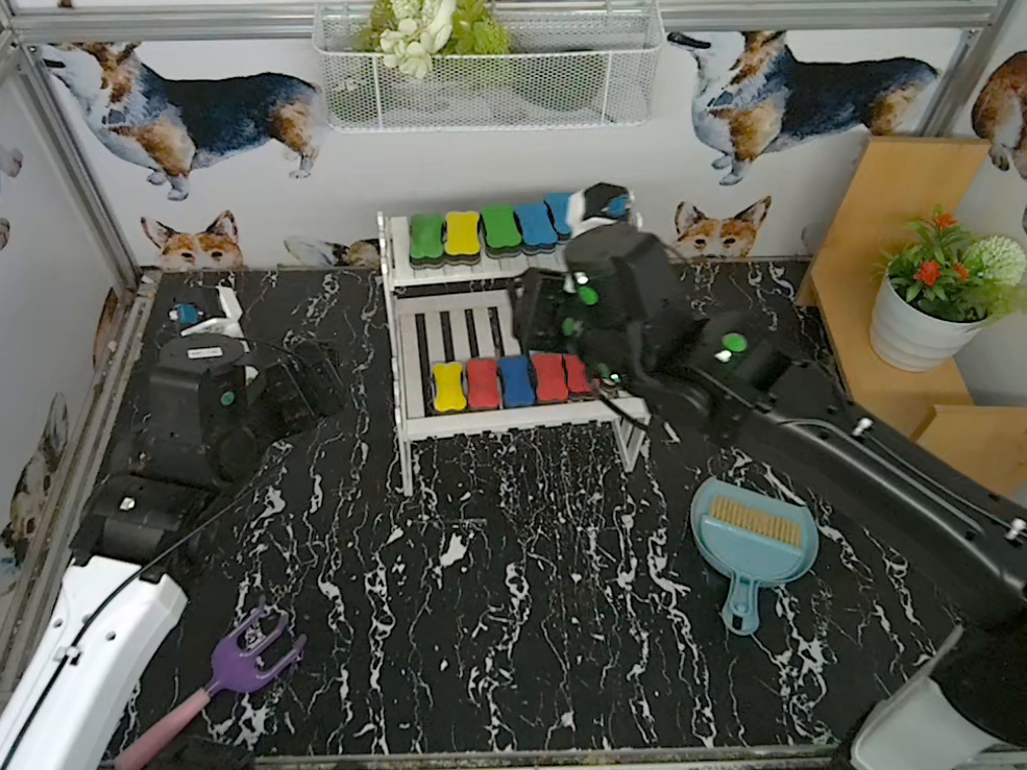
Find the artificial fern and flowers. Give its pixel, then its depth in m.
(425, 16), 0.805 m
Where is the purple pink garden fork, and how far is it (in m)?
(238, 666), 0.852 m
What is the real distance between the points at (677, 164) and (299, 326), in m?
0.610
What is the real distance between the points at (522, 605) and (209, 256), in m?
0.754
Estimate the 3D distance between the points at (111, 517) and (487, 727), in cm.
49.7
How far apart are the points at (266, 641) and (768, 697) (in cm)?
55.0
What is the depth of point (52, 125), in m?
1.028
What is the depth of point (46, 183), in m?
1.067
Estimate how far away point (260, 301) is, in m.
1.205
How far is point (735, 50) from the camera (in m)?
1.011
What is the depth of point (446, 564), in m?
0.926
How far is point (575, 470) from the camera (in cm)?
101.0
